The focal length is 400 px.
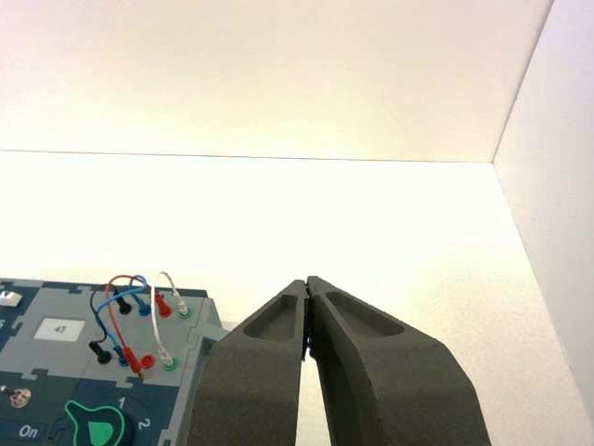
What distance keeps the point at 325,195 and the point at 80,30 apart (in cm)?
47.3

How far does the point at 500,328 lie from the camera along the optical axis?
1.628ft

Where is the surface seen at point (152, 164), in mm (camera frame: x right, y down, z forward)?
(-279, -112, 751)

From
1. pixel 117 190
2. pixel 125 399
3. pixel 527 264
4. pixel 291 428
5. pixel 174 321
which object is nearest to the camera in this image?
pixel 291 428

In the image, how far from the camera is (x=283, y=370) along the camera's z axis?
0.07 m

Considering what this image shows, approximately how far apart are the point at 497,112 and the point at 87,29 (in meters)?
0.67

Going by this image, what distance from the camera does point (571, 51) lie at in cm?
49.7

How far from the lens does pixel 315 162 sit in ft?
2.42

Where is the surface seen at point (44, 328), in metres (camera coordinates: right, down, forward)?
(-0.276, 0.115, 0.420)

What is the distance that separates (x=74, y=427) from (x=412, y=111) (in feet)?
2.04

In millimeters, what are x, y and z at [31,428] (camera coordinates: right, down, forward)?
(-241, 187, 348)

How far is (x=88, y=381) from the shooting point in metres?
0.38

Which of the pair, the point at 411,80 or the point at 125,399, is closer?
the point at 125,399

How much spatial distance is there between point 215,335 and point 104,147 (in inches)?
21.36

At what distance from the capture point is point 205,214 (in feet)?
2.14

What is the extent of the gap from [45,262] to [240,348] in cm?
63.9

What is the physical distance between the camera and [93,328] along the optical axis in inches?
16.44

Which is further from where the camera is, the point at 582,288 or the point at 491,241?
the point at 491,241

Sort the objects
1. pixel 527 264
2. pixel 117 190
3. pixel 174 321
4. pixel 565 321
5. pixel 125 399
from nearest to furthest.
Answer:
pixel 125 399 < pixel 174 321 < pixel 565 321 < pixel 527 264 < pixel 117 190

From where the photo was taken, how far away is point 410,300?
0.53 metres

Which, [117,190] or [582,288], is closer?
[582,288]

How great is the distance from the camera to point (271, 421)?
0.07 m

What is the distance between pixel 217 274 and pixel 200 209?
0.14 metres
